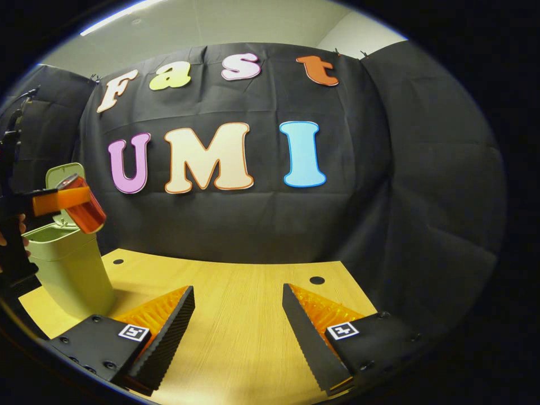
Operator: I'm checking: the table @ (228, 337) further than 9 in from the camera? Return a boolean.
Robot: True
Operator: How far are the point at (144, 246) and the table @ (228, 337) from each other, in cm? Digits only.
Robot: 66.6
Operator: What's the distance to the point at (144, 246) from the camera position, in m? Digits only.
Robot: 0.693
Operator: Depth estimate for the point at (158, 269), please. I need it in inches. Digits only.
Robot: 22.8
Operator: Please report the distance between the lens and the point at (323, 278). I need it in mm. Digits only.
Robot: 619
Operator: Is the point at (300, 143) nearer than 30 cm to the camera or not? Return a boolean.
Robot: False
